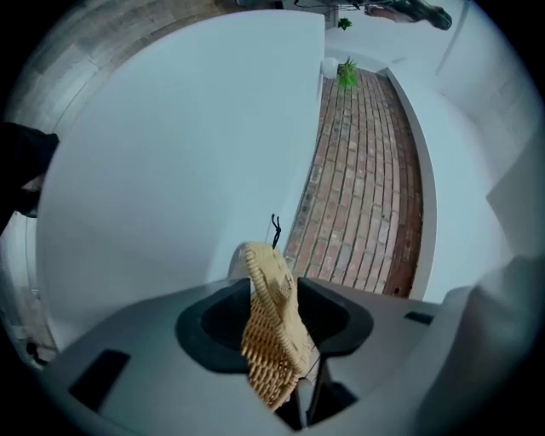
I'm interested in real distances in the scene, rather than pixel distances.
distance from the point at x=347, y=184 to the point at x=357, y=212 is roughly 148 millimetres
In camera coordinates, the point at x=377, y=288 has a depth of 448 millimetres.
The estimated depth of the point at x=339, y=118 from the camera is 671 millimetres.
